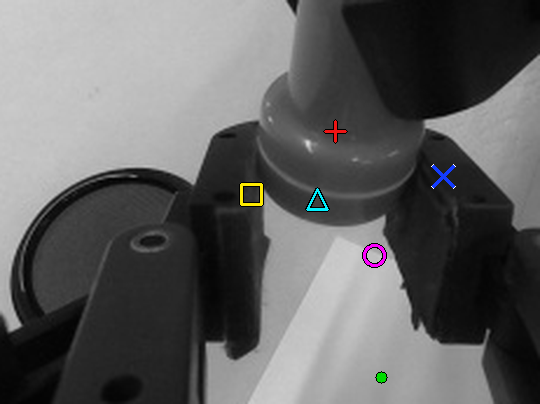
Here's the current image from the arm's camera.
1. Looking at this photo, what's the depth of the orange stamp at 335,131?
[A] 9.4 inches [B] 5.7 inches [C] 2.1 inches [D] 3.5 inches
[D] 3.5 inches
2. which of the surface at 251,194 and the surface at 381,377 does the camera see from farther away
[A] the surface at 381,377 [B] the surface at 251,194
[A] the surface at 381,377
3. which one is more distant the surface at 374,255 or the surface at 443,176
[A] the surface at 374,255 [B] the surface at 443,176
[A] the surface at 374,255
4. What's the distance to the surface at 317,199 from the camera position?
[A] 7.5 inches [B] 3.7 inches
[B] 3.7 inches
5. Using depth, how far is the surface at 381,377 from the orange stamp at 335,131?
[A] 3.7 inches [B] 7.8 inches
[A] 3.7 inches
